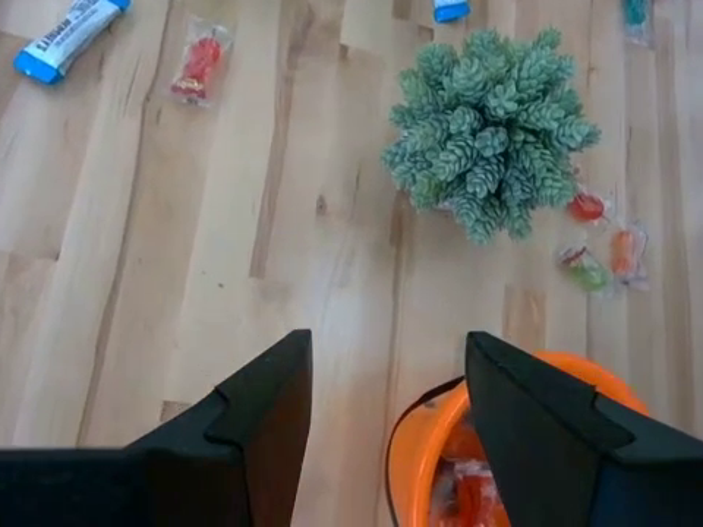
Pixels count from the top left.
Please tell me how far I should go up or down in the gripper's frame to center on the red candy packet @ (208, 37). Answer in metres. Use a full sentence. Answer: In the gripper frame, the vertical correction needed to align with the red candy packet @ (208, 37) is 0.10 metres up.
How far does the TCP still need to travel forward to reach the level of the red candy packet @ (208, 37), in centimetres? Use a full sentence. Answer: The fingertips would come level with the red candy packet @ (208, 37) after a forward move of 33 centimetres.
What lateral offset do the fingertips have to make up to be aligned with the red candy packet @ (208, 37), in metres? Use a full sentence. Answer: Compared with the fingertips, the red candy packet @ (208, 37) sits off to the side by 0.13 metres left.
